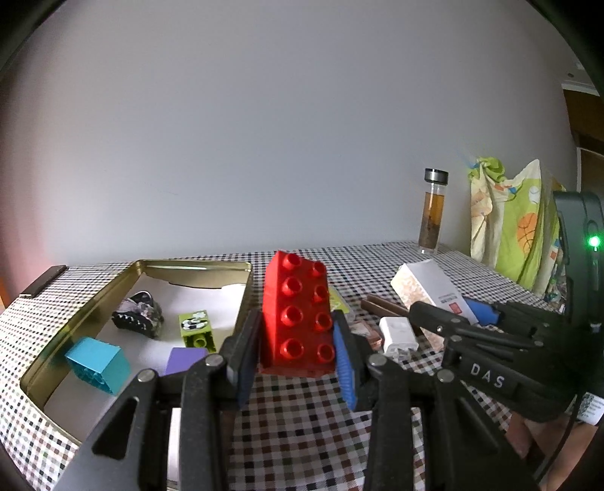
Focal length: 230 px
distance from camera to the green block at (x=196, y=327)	19.2 cm
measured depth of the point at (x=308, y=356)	9.4 cm
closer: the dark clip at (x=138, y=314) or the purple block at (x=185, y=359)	the purple block
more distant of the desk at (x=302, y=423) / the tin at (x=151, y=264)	the tin
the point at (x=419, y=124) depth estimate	45.7 cm
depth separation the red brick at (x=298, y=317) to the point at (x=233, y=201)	34.7 cm
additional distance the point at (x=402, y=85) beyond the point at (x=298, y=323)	30.8 cm
